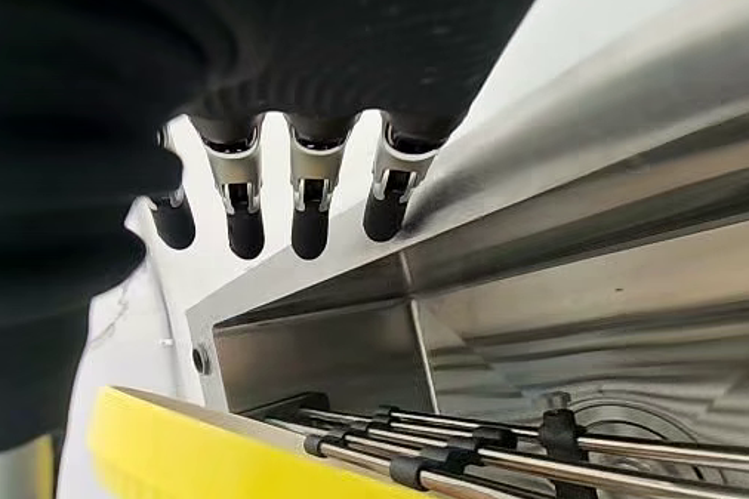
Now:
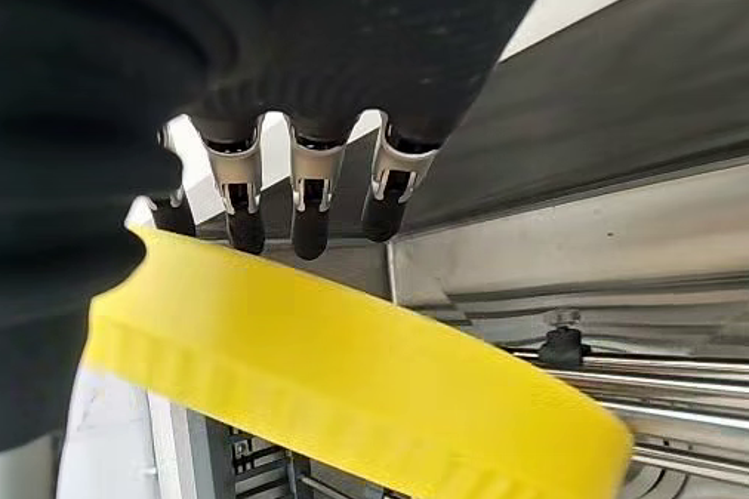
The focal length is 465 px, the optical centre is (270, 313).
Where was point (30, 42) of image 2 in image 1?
on the gripper
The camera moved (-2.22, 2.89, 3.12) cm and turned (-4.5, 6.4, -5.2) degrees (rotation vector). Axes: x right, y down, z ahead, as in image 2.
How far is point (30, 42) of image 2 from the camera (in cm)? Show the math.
Match in image 1: it moves with the camera, so can't triangulate
Estimated depth ~ 4.3 cm
